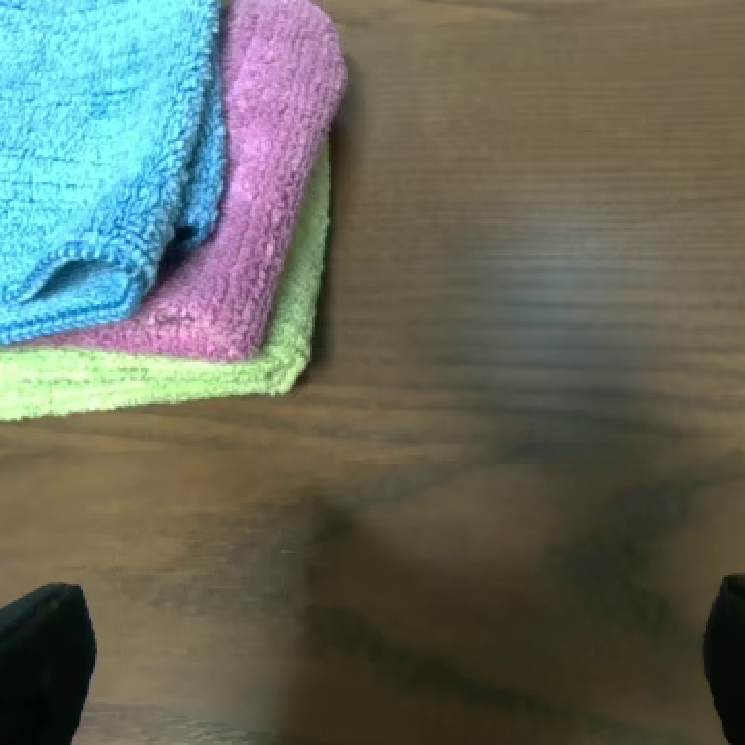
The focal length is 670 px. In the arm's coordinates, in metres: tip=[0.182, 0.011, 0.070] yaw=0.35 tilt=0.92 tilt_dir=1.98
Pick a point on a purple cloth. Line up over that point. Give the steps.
Purple cloth: pixel (203, 313)
Going straight down, the gripper lands at: (405, 654)
Gap right in the picture ≈ -0.049 m
Gap up in the picture ≈ 0.076 m
Picture right, in the arm's axes = (cos(yaw), sin(yaw)) = (cos(0.35), sin(0.35)) = (0.939, 0.343)
Picture up, in the arm's axes = (-sin(yaw), cos(yaw)) = (-0.343, 0.939)
Move = gap right × picture right + gap up × picture up = -0.049 × (0.939, 0.343) + 0.076 × (-0.343, 0.939) = (-0.072, 0.055) m
New position = tip + move = (0.182, 0.011) + (-0.072, 0.055) = (0.110, 0.066) m
Length of the move = √((-0.072)² + 0.055²) = 0.091 m
Lined up already (within 0.02 m)? 0.091 ≥ 0.02, so no
